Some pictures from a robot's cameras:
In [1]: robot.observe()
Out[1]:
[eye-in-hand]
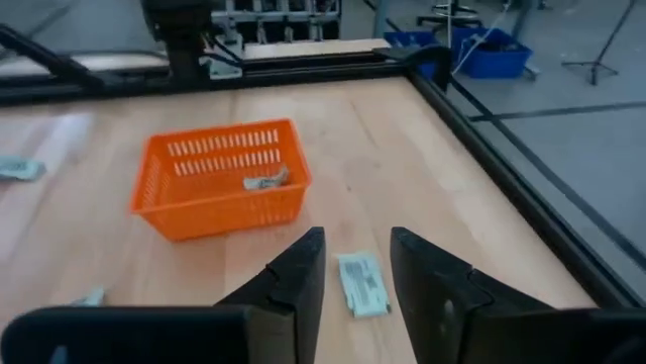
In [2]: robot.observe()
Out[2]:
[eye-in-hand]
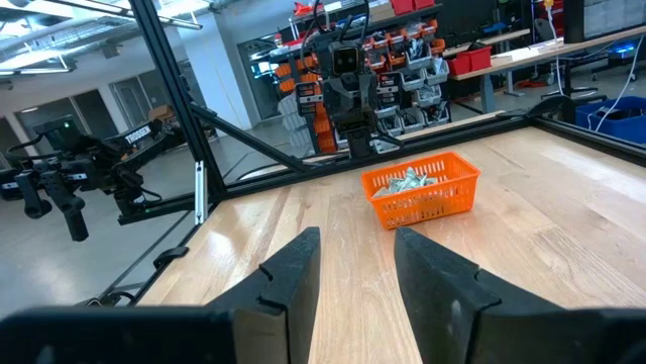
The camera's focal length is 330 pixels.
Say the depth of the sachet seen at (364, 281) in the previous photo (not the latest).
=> It's roughly 27.9 cm from the lens.
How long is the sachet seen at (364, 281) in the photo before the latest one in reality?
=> Around 5.7 cm, longest side.
